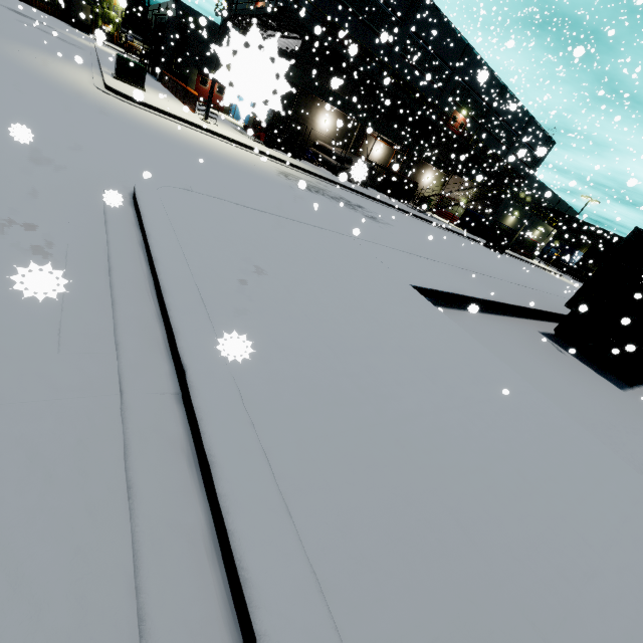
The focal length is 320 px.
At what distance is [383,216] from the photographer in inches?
719

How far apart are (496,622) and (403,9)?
3790 centimetres

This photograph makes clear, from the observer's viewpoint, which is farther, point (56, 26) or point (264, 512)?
point (56, 26)

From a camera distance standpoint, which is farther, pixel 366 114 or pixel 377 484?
pixel 366 114

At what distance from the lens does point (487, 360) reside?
5.46m

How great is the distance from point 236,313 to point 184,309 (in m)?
0.56

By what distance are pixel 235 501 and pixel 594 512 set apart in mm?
3557

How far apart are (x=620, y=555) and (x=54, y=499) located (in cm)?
436

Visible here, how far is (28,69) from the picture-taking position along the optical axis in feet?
35.4

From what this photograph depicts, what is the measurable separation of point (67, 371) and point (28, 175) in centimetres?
408

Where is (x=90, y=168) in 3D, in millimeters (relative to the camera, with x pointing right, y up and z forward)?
(-4211, 2798, 5871)

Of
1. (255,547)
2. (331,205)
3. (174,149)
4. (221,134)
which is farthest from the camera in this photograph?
(221,134)

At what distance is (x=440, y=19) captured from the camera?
94.5 feet

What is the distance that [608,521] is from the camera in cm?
316

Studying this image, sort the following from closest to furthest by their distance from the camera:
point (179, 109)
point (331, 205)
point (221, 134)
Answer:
point (331, 205) < point (221, 134) < point (179, 109)

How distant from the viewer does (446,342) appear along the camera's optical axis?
5.34 m

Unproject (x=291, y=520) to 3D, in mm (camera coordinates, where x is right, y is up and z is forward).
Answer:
(-173, -1161, 1872)

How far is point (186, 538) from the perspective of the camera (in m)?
1.77

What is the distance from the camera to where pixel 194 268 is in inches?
151

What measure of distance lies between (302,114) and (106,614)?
109 ft

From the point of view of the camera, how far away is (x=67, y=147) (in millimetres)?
6273

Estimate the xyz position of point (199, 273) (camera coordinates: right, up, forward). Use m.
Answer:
(-1.44, 0.56, 3.80)
